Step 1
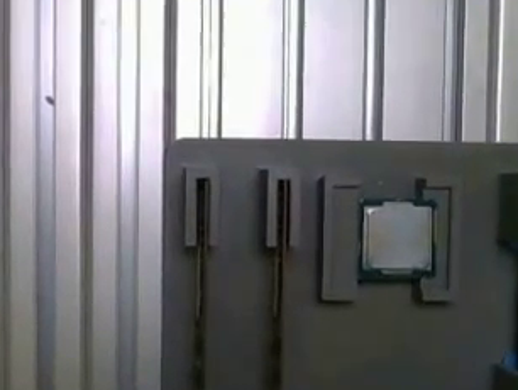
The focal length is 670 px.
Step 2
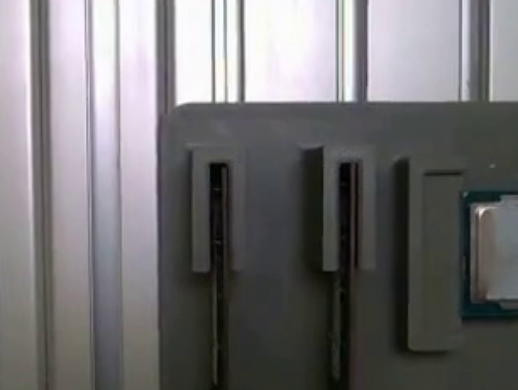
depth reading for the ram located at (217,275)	207 millimetres
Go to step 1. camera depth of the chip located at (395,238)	317 millimetres
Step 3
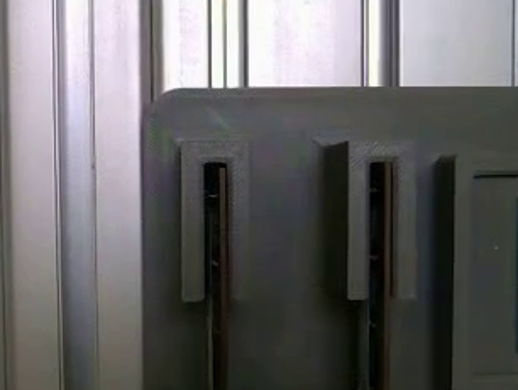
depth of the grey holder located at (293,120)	170 millimetres
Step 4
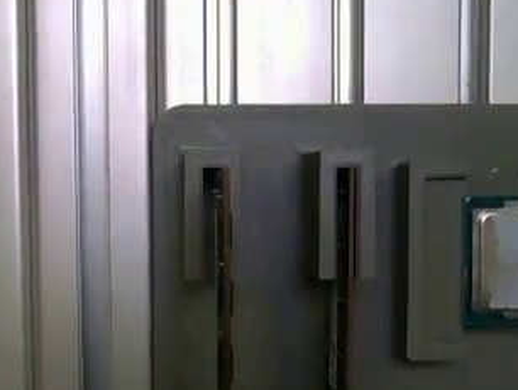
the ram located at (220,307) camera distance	180 millimetres
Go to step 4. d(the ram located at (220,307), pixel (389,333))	57 millimetres
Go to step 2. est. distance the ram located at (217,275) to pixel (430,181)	69 millimetres
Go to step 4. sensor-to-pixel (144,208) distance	203 millimetres
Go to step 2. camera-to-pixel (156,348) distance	210 millimetres
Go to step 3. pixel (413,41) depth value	180 millimetres
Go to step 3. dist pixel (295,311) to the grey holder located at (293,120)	47 millimetres
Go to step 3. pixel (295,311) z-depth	170 millimetres
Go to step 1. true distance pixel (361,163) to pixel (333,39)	61 millimetres
